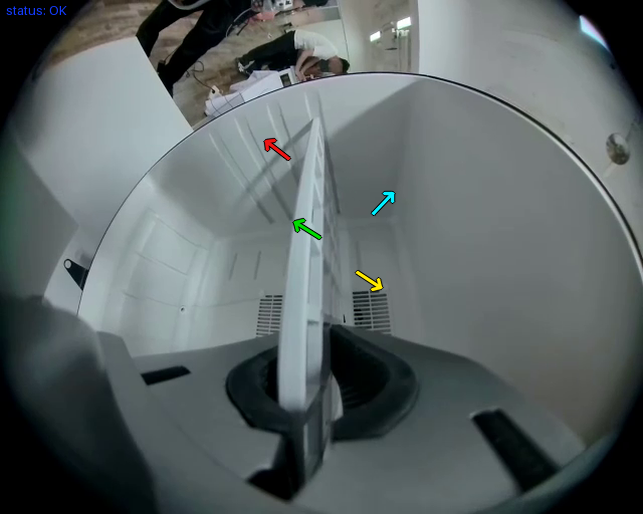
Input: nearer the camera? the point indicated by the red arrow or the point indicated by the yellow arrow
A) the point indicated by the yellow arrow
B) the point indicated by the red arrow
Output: B) the point indicated by the red arrow
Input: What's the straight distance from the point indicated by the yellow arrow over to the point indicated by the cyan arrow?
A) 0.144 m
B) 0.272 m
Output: A) 0.144 m
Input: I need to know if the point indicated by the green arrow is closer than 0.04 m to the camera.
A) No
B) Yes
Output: A) No
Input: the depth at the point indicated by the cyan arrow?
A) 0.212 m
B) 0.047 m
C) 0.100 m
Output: A) 0.212 m
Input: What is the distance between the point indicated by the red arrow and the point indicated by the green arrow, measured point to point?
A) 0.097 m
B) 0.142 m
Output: B) 0.142 m
